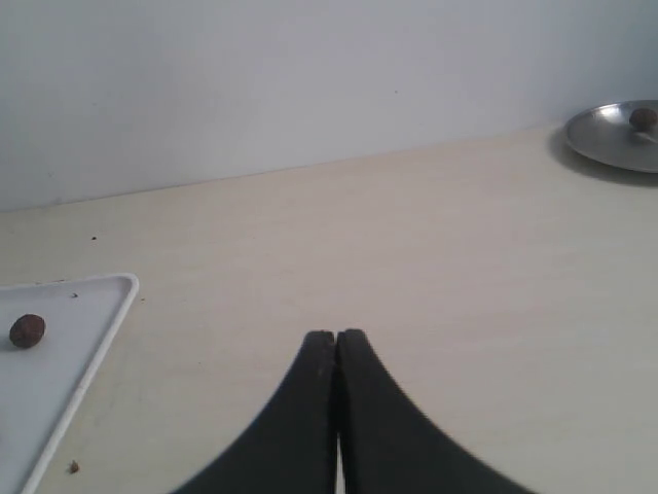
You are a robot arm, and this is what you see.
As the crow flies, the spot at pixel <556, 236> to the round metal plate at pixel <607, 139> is 21.1 cm.
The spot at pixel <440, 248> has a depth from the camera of 46.7 cm.
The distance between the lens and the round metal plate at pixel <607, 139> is 59.4 cm.
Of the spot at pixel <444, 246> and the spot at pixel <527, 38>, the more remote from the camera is the spot at pixel <527, 38>.
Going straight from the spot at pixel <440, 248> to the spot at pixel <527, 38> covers 30.6 cm.
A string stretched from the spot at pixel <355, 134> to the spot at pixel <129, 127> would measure 28.8 cm.
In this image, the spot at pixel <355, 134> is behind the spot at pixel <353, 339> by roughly 54.7 cm.
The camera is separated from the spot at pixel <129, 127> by 64.7 cm.
